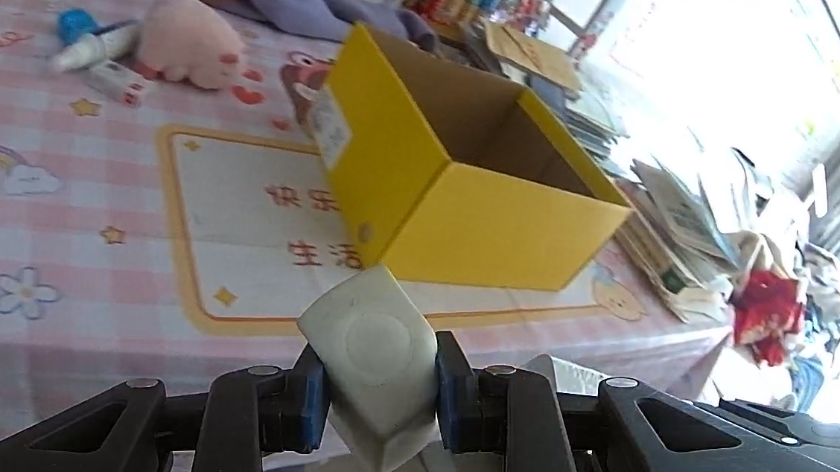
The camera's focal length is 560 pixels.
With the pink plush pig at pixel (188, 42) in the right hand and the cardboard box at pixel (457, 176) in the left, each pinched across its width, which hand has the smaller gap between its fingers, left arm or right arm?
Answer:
right arm
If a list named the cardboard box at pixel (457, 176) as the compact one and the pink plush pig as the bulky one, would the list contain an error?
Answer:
yes
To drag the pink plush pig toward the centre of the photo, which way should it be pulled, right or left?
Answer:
right
